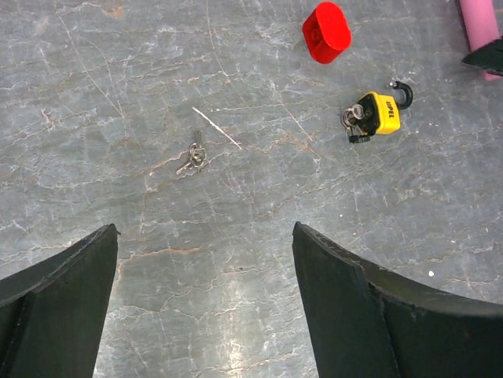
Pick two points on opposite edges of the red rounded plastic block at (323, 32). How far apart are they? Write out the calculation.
Real size: about 5.1 cm
Edge pixels: (305, 40), (347, 24)
Apparent size = sqrt((347 - 305)^2 + (40 - 24)^2) = 45 px
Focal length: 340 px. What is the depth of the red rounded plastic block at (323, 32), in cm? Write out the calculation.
Depth = focal length * real size / apparent size = 340 * 5.1 / 45 = 38.5 cm
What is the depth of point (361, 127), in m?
0.409
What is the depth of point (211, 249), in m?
0.346
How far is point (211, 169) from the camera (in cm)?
36.1
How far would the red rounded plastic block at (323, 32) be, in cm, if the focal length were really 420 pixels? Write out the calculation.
Depth = focal length * real size / apparent size = 420 * 5.1 / 45 = 47.6 cm
